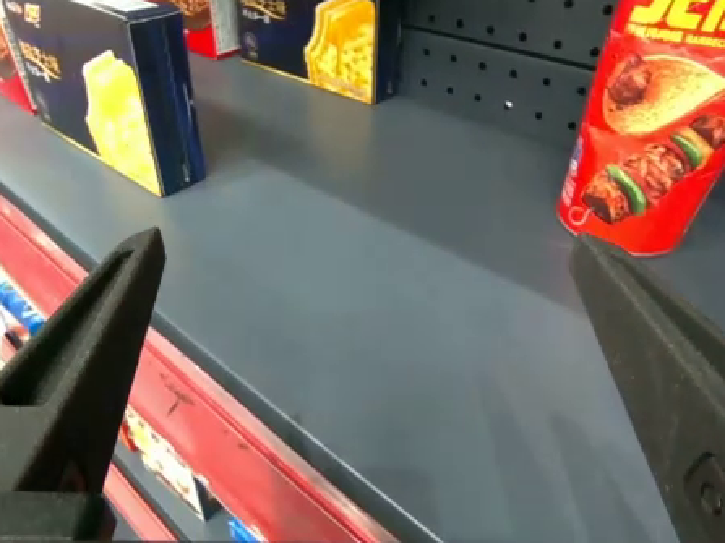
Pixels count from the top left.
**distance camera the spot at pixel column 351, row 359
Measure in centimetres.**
25 centimetres.

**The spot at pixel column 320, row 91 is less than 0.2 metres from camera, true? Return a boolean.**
False

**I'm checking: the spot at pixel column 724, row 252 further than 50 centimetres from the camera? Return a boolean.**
False

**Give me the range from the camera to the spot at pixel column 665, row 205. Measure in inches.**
12 inches.

